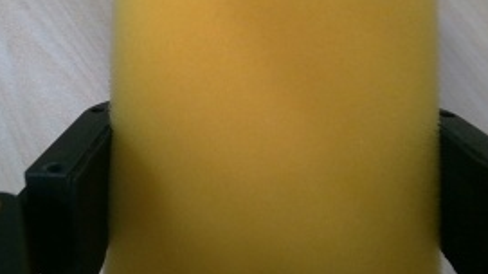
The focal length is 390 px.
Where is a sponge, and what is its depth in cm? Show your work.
Pixel: (276, 181)
Opposite edges: (110, 111), (436, 111)
Size in the image = 436 - 110 = 326 px
True size: about 6.8 cm
Distance from the camera = focal length * true size / size in the image = 390 * 6.8 / 326 = 8.1 cm
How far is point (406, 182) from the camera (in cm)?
7.9
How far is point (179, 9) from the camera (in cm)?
7.7
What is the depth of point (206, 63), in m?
0.077
